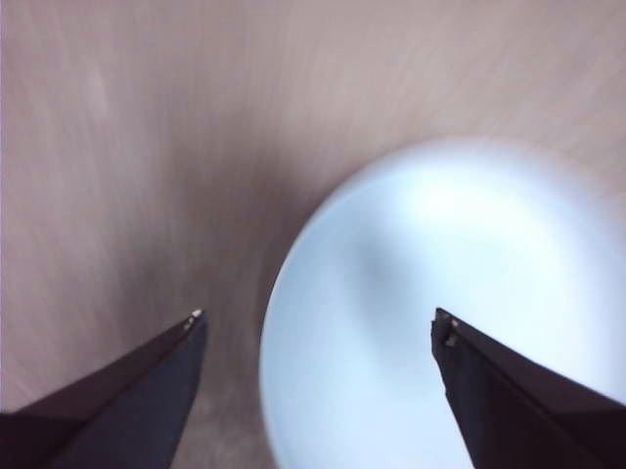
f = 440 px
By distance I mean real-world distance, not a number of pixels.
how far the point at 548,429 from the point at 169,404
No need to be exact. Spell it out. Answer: Eight centimetres
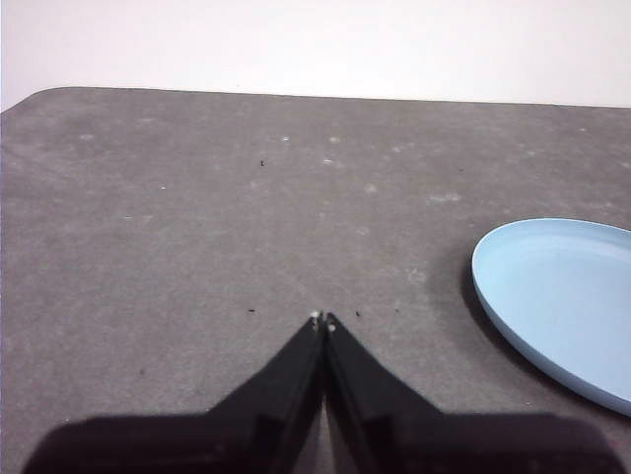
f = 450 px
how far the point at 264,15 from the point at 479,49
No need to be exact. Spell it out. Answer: Thirty-six centimetres
